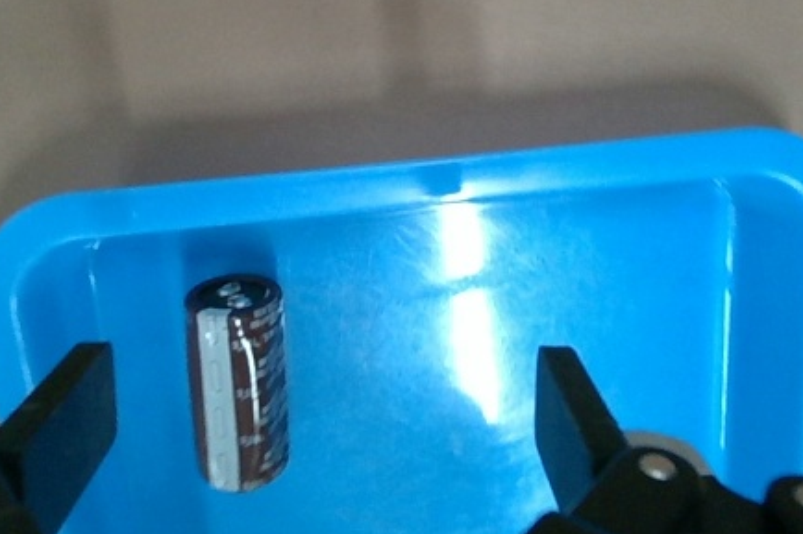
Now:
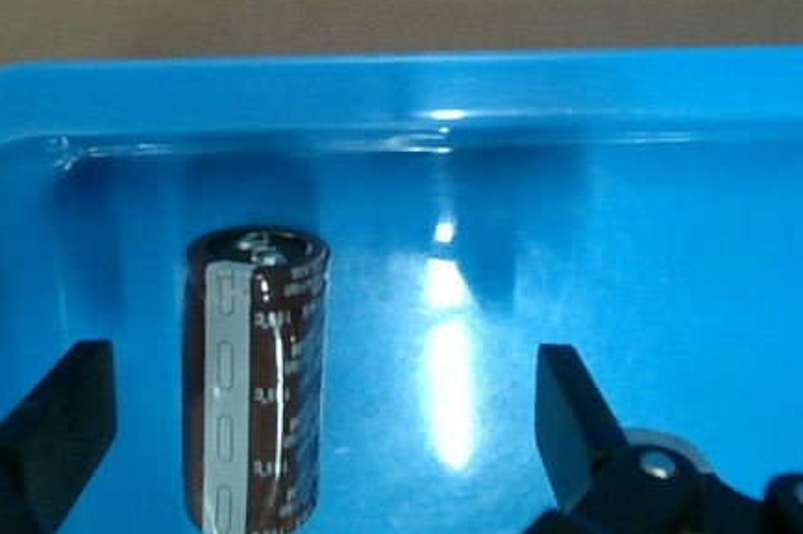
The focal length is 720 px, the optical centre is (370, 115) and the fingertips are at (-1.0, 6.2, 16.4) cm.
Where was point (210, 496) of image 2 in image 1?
[213, 460]
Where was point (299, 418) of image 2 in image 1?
[269, 406]
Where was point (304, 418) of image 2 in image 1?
[273, 405]
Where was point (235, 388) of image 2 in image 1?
[224, 390]
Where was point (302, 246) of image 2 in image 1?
[263, 291]
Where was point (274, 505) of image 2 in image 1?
[257, 463]
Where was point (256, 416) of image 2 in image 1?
[239, 407]
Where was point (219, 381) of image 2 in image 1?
[212, 386]
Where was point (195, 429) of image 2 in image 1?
[200, 418]
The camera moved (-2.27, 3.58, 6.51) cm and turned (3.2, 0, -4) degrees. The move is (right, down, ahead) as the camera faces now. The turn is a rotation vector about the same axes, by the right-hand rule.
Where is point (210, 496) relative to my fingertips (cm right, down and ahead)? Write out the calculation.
Match in image 1: (213, 460)
Lens distortion: small
With the camera's turn undone = (213, 460) rotated by (-3.2, 0, 4) degrees = (183, 499)
Disparity in x = 183 - 210 = -27 px
Pixels from centre = 183 - 370 = -187 px
Depth = (focal length * move right - pixels from centre * move ahead) / disparity = (720 * (-2.27) - (-187) * 6.51) / (-27) = (-1634.4 - (-1217.37)) / (-27) = -417.03 / (-27) = 15.4 cm
Right of the camera = (x - centre x) * depth / focal length = (210 - 370) * 15.4 / 720 = -3.4 cm
Down from the camera = (y - centre y) * depth / focal length = (496 - 115) * 15.4 / 720 = 8.1 cm
Offset = (right, down, depth) - fingertips = (-3.4, 8.1, 15.4) - (-1.0, 6.2, 16.4) = (-2.4, 1.9, -1.0) cm
Between the fingers? maybe
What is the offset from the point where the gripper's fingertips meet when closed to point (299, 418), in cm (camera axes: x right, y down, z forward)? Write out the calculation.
Match in image 1: (269, 406)
Lens distortion: small
With the camera's turn undone = (269, 406) rotated by (-3.2, 0, 4) degrees = (245, 446)
Disparity in x = 245 - 299 = -54 px
Pixels from centre = 245 - 370 = -125 px
Depth = (focal length * move right - pixels from centre * move ahead) / disparity = (720 * (-2.27) - (-125) * 6.51) / (-54) = (-1634.4 - (-813.75)) / (-54) = -820.65 / (-54) = 15.2 cm
Right of the camera = (x - centre x) * depth / focal length = (299 - 370) * 15.2 / 720 = -1.5 cm
Down from the camera = (y - centre y) * depth / focal length = (418 - 115) * 15.2 / 720 = 6.4 cm
Offset = (right, down, depth) - fingertips = (-1.5, 6.4, 15.2) - (-1.0, 6.2, 16.4) = (-0.5, 0.2, -1.2) cm
Between the fingers? yes
